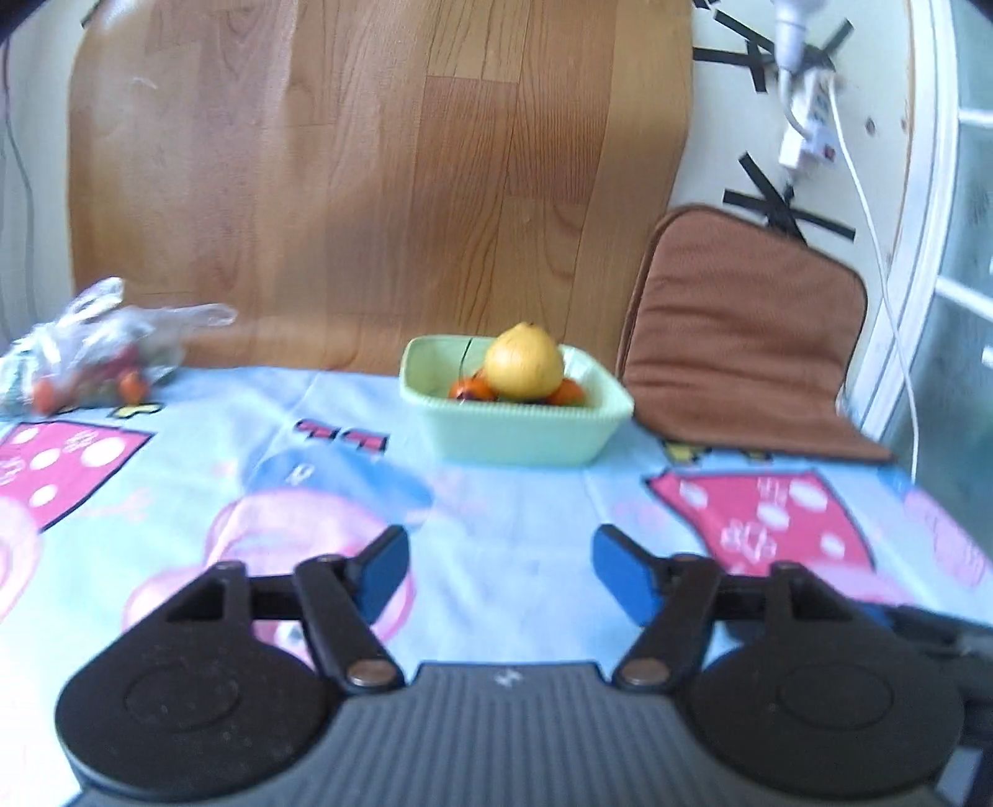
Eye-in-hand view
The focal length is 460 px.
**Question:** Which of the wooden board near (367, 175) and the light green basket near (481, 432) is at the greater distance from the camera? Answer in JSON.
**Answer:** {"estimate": "wooden board"}

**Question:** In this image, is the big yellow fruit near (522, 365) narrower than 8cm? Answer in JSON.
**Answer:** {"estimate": true}

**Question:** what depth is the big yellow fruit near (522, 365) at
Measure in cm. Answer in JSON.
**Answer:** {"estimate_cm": 35.0}

